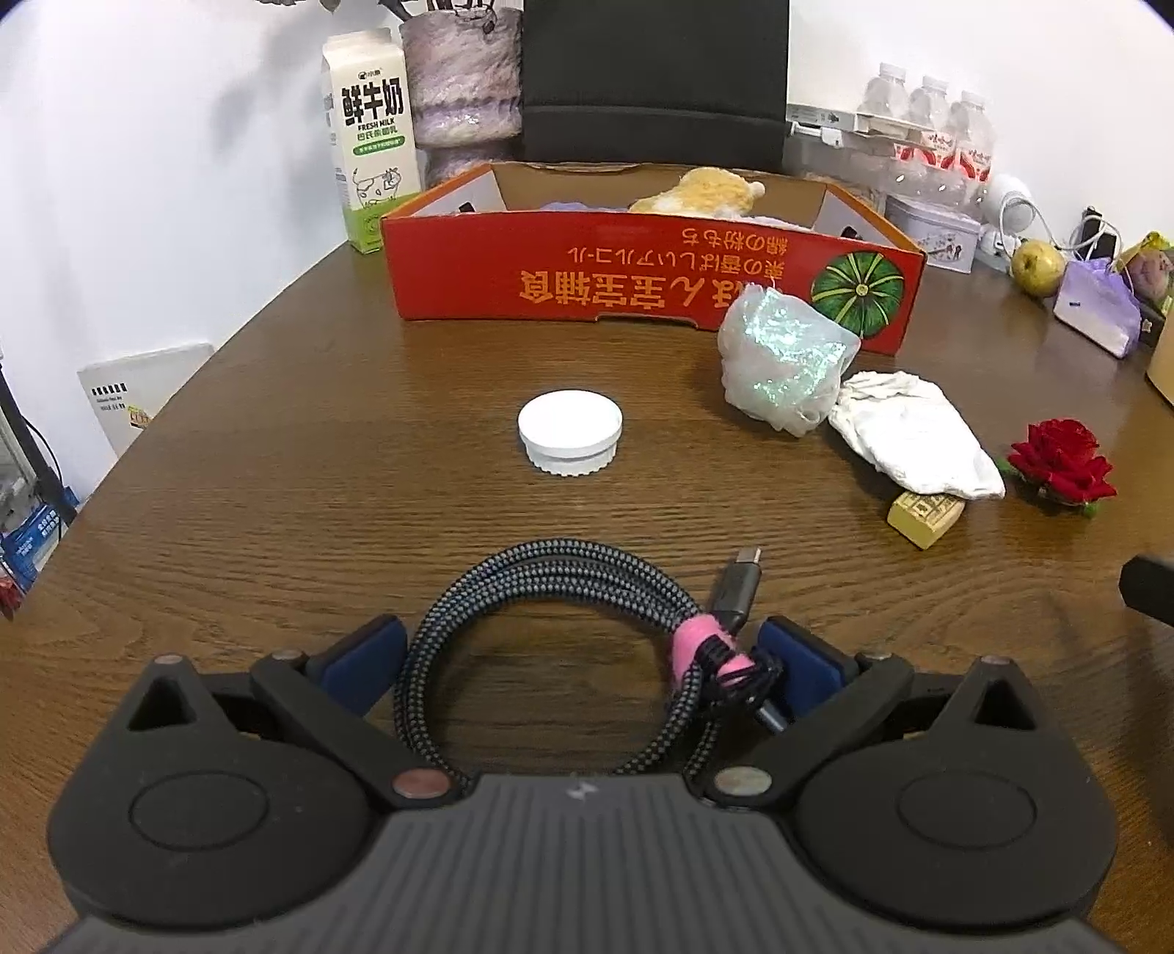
Q: Suppose the wrist-camera picture is spun 180 degrees. Of the yellow plush toy or the white bottle cap seen at column 569, row 432, which ends up closer to the image's bottom?
A: the yellow plush toy
Q: Should a planner that only sees the left half of the picture be able to grasp the milk carton seen at column 365, row 74?
A: yes
Q: Which fits the blank to make this false, closer to or farther from: 'the yellow plush toy is ___ the camera than the white bottle cap seen at column 569, row 432'?
A: closer to
